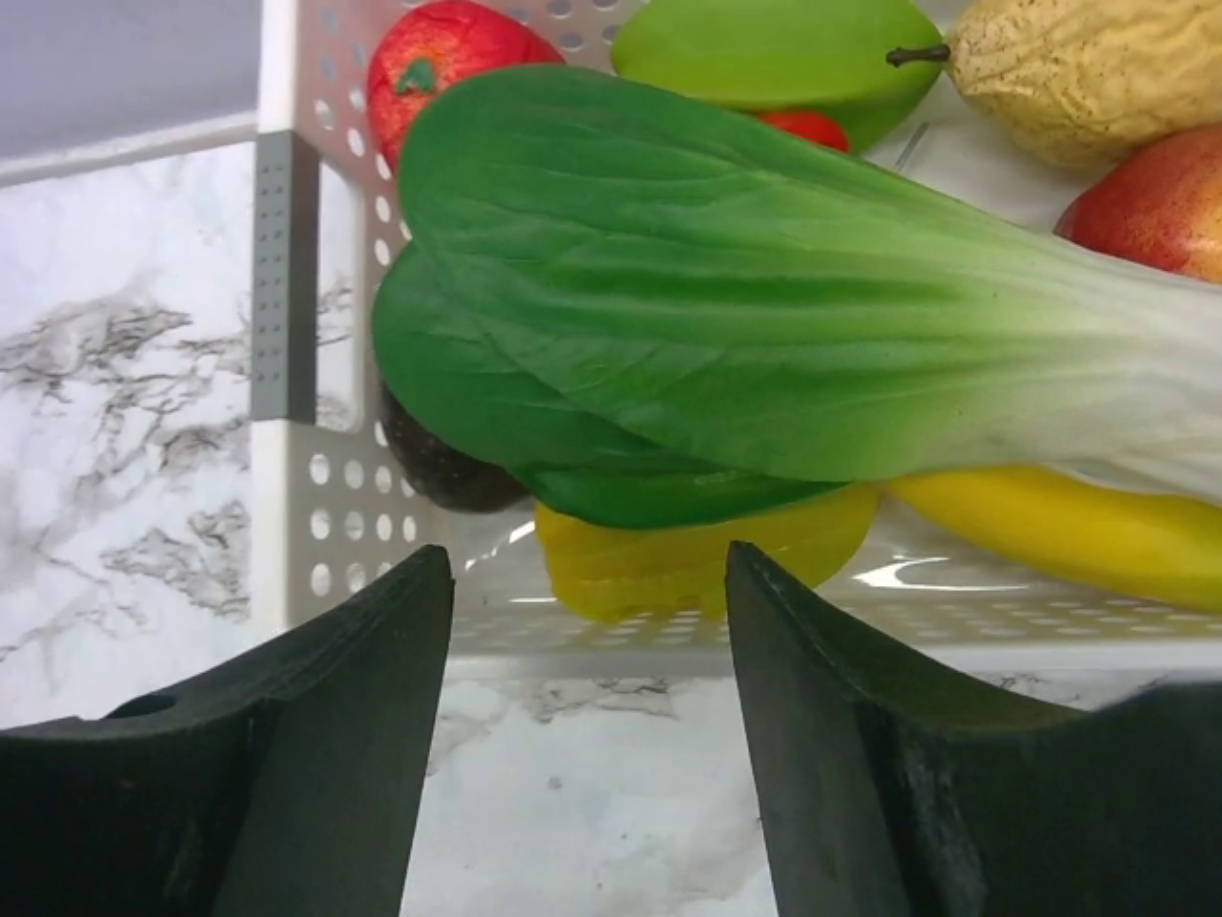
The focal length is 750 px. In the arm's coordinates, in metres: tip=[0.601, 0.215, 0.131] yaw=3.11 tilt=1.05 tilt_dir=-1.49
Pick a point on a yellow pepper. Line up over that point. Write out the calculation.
Yellow pepper: at (669, 560)
Going straight down, the gripper lands at: (635, 569)
Offset right in the image ≈ 0.009 m
Offset up in the image ≈ 0.002 m
Image right, in the arm's axes = (cos(yaw), sin(yaw)) = (cos(3.11), sin(3.11)) = (-1.000, 0.032)
Image up, in the arm's axes = (-sin(yaw), cos(yaw)) = (-0.032, -1.000)
Move = offset right * image right + offset up * image up = 0.009 * (-1.000, 0.032) + 0.002 * (-0.032, -1.000) = (-0.009, -0.002) m
Goal = tip + move = (0.601, 0.215) + (-0.009, -0.002) = (0.592, 0.213) m
Length of the move = sqrt((-0.009)^2 + (-0.002)^2) = 0.009 m
Already lined up (within 0.02 m)? 0.009 < 0.02, so yes
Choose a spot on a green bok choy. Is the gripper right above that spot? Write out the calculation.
Green bok choy: at (764, 323)
Going straight down, the gripper lands at: (635, 569)
Offset right in the image ≈ 0.037 m
Offset up in the image ≈ 0.045 m
Image right, in the arm's axes = (cos(yaw), sin(yaw)) = (cos(3.11), sin(3.11)) = (-1.000, 0.032)
Image up, in the arm's axes = (-sin(yaw), cos(yaw)) = (-0.032, -1.000)
Move = offset right * image right + offset up * image up = 0.037 * (-1.000, 0.032) + 0.045 * (-0.032, -1.000) = (-0.038, -0.044) m
Goal = tip + move = (0.601, 0.215) + (-0.038, -0.044) = (0.563, 0.171) m
Length of the move = sqrt((-0.038)^2 + (-0.044)^2) = 0.058 m
Lined up (within 0.02 m)? 0.058 >= 0.02, so no
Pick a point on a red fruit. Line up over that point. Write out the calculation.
Red fruit: at (449, 48)
Going straight down, the gripper lands at: (635, 569)
Offset right in the image ≈ -0.045 m
Offset up in the image ≈ 0.143 m
Image right, in the arm's axes = (cos(yaw), sin(yaw)) = (cos(3.11), sin(3.11)) = (-1.000, 0.032)
Image up, in the arm's axes = (-sin(yaw), cos(yaw)) = (-0.032, -1.000)
Move = offset right * image right + offset up * image up = -0.045 * (-1.000, 0.032) + 0.143 * (-0.032, -1.000) = (0.040, -0.144) m
Goal = tip + move = (0.601, 0.215) + (0.040, -0.144) = (0.641, 0.071) m
Length of the move = sqrt(0.040^2 + (-0.144)^2) = 0.149 m
Already lined up (within 0.02 m)? 0.149 >= 0.02, so no
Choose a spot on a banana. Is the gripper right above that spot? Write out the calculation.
Banana: at (1070, 532)
Going straight down, the gripper lands at: (635, 569)
Offset right in the image ≈ 0.102 m
Offset up in the image ≈ 0.005 m
Image right, in the arm's axes = (cos(yaw), sin(yaw)) = (cos(3.11), sin(3.11)) = (-1.000, 0.032)
Image up, in the arm's axes = (-sin(yaw), cos(yaw)) = (-0.032, -1.000)
Move = offset right * image right + offset up * image up = 0.102 * (-1.000, 0.032) + 0.005 * (-0.032, -1.000) = (-0.102, -0.002) m
Goal = tip + move = (0.601, 0.215) + (-0.102, -0.002) = (0.499, 0.213) m
Length of the move = sqrt((-0.102)^2 + (-0.002)^2) = 0.102 m
Lined up (within 0.02 m)? 0.102 >= 0.02, so no
